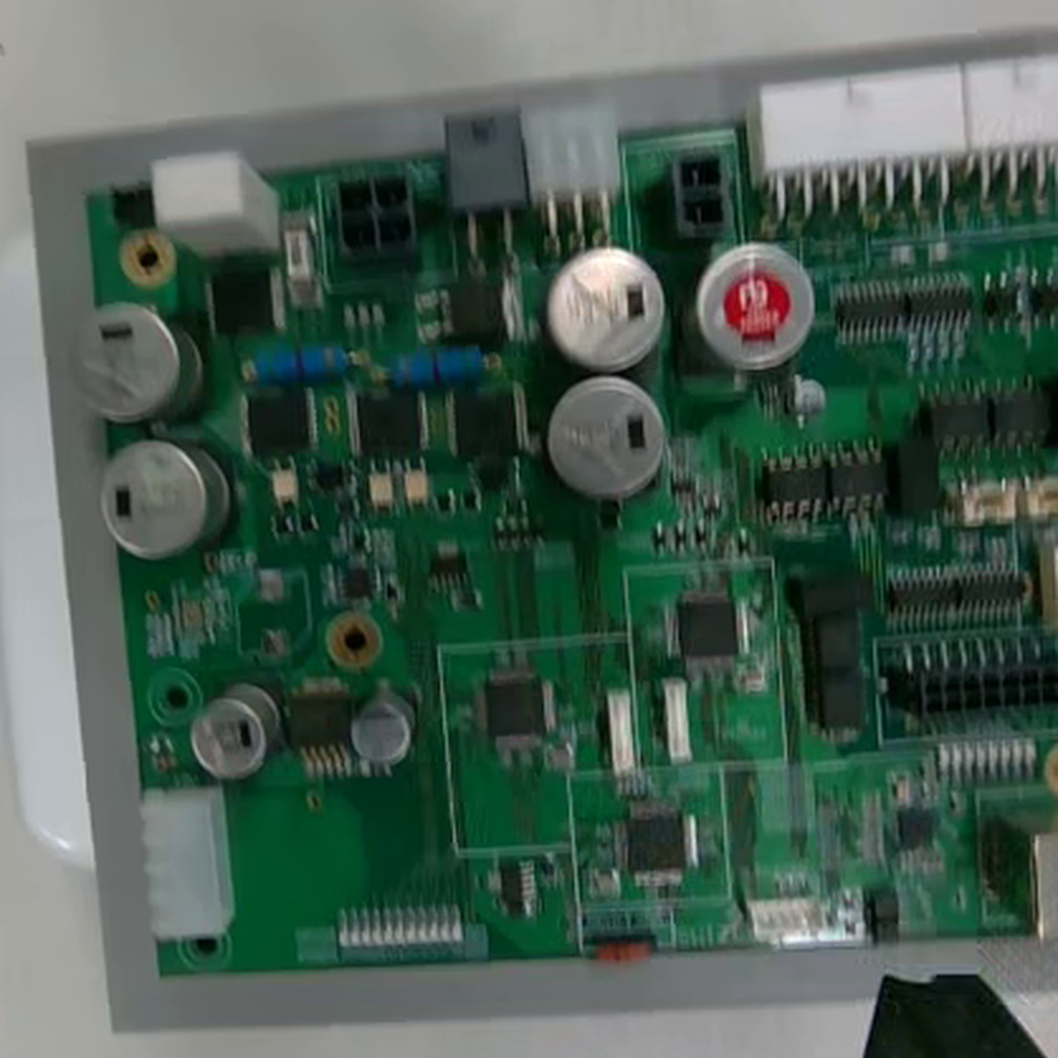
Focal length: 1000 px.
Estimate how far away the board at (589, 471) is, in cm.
16.9
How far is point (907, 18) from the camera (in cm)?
29.4
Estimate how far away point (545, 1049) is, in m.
0.314
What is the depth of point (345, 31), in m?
0.307
